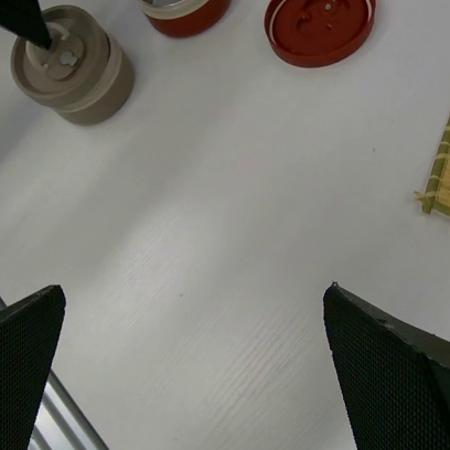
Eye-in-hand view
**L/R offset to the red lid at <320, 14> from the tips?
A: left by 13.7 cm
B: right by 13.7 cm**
B

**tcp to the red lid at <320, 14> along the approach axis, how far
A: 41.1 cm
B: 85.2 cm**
A

